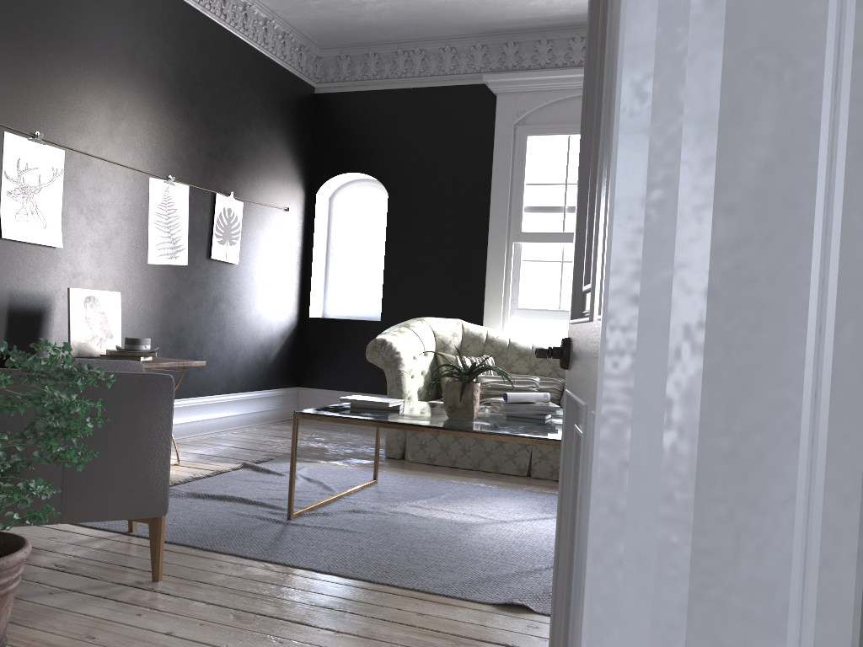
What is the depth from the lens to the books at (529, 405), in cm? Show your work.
Opposite edges: (500, 405), (560, 405)
True size across the line of sight ≈ 34.0 cm
Size in the image = 560 - 500 = 60 px
Focal length ≈ 750 px
Depth = focal length · true size / size in the image = 750 · 34.0 / 60 = 425.0 cm
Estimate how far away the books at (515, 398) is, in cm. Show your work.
Opposite edges: (481, 399), (550, 399)
True size across the line of sight ≈ 39.5 cm
Size in the image = 550 - 481 = 69 px
Depth = focal length · true size / size in the image = 750 · 39.5 / 69 = 429.3 cm
